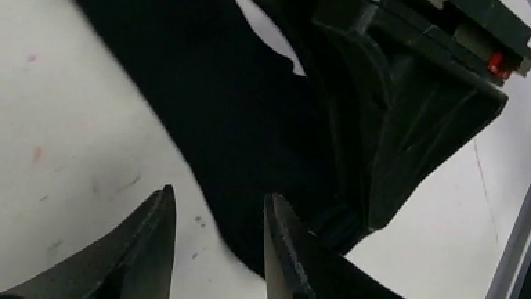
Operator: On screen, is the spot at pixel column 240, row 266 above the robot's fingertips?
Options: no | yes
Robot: no
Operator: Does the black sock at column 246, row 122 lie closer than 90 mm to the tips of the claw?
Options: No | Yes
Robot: No
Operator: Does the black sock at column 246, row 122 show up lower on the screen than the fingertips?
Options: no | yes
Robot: no
